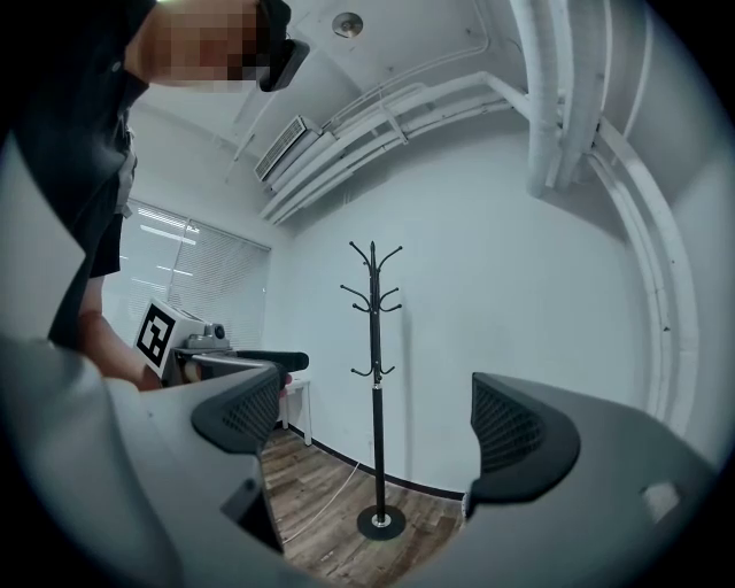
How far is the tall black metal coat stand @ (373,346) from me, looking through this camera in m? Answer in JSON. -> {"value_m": 0.8}
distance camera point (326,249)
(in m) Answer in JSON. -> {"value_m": 1.9}
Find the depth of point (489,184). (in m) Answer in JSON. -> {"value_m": 1.0}
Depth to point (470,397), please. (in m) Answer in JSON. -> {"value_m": 0.8}
